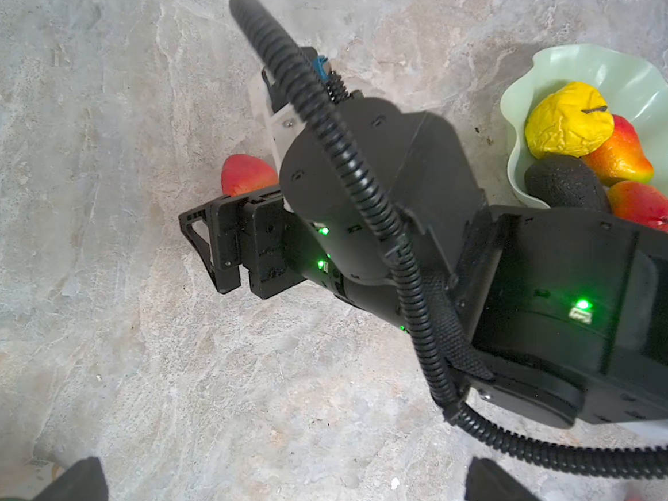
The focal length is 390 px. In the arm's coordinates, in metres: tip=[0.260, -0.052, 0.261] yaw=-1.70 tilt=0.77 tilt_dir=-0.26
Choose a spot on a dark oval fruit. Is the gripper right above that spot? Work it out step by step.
Dark oval fruit: pixel (561, 182)
Where the gripper would land: (248, 403)
Offset right in the picture ≈ 0.314 m
Offset up in the picture ≈ 0.197 m
Picture right, in the arm's axes = (cos(yaw), sin(yaw)) = (cos(-1.70), sin(-1.70)) = (-0.129, -0.992)
Picture up, in the arm's axes = (-sin(yaw), cos(yaw)) = (0.992, -0.129)
Move = offset right * picture right + offset up * picture up = 0.314 * (-0.129, -0.992) + 0.197 * (0.992, -0.129) = (0.155, -0.337) m
New position = tip + move = (0.260, -0.052) + (0.155, -0.337) = (0.415, -0.389) m
Length of the move = sqrt(0.155^2 + (-0.337)^2) = 0.371 m
Lined up (within 0.02 m)? 0.371 >= 0.02, so no
